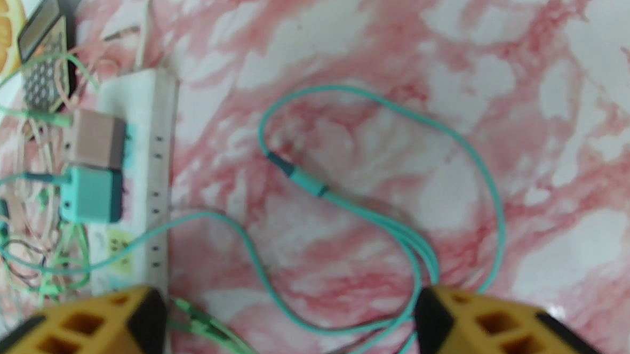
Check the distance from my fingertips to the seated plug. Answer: ~197 millimetres.
